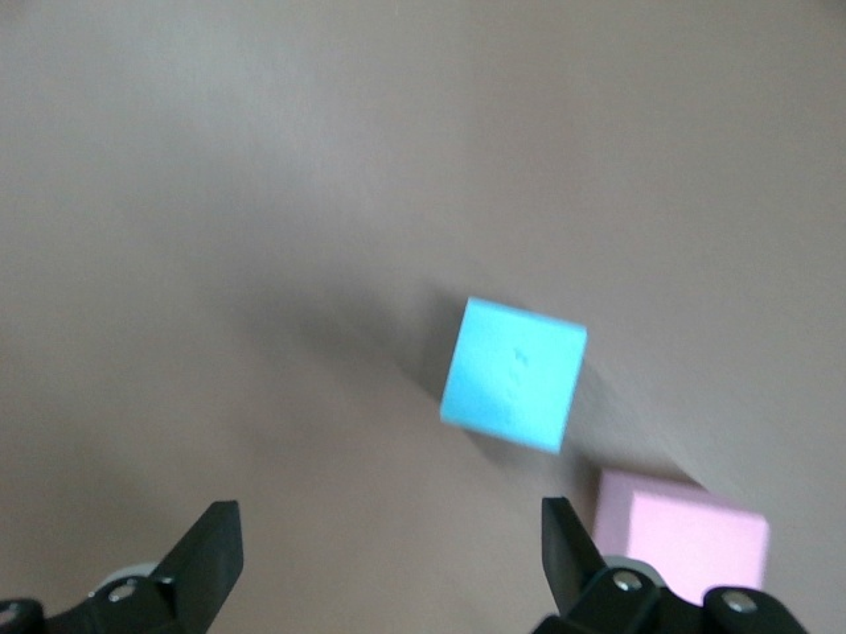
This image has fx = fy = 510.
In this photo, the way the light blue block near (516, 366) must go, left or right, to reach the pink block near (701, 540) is right.
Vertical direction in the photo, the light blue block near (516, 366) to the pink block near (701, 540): down.
